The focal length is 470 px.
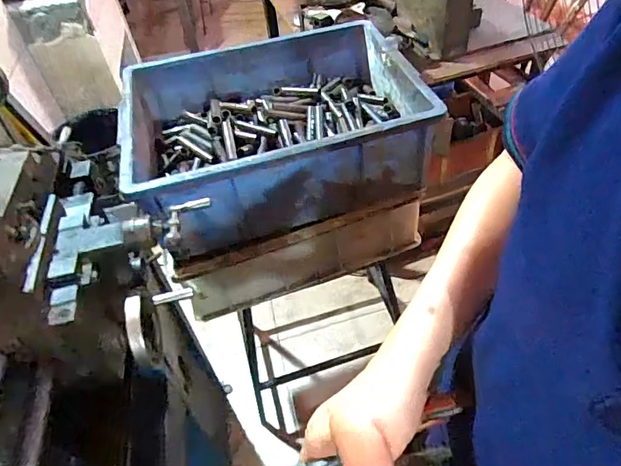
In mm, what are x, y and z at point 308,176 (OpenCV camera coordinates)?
(-2, -91, 734)

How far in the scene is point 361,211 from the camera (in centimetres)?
82.7

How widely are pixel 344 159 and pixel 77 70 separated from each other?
5.094 feet

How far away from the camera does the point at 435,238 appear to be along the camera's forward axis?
1661mm

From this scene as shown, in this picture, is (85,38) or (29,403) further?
(85,38)

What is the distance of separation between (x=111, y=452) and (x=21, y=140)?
868 mm

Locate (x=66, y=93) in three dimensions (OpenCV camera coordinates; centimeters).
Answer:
(-95.8, -56.1, 190.8)

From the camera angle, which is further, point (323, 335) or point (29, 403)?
point (323, 335)

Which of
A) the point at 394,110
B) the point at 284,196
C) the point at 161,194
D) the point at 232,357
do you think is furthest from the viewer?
the point at 232,357

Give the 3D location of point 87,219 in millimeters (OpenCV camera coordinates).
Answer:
(-274, -20, 617)

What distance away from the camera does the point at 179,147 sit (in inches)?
31.60

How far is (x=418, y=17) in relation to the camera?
1.18 meters

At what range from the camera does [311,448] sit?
350 millimetres

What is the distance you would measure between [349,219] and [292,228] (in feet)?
0.34

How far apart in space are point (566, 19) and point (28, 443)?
5.578 ft

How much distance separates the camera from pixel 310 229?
821 millimetres

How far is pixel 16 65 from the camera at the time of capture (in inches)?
62.08

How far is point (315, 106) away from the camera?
2.712ft

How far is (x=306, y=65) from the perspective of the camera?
0.96m

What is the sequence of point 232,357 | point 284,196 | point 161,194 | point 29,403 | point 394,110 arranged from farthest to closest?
point 232,357, point 394,110, point 284,196, point 161,194, point 29,403

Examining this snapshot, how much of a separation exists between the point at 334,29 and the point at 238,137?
1.093ft

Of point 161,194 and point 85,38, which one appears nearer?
point 161,194

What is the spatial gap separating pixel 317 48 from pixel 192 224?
454 mm
